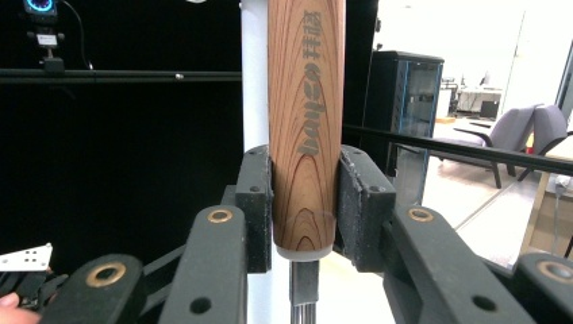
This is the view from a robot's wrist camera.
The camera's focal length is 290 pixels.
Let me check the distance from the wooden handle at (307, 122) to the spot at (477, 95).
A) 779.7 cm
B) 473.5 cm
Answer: B
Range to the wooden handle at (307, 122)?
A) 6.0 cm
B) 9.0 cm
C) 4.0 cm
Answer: B
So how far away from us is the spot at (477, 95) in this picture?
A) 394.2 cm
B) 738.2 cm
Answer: A
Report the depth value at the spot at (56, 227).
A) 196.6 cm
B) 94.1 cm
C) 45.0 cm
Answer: B
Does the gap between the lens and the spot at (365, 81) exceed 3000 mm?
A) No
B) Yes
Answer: A
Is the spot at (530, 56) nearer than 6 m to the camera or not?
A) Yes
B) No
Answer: A
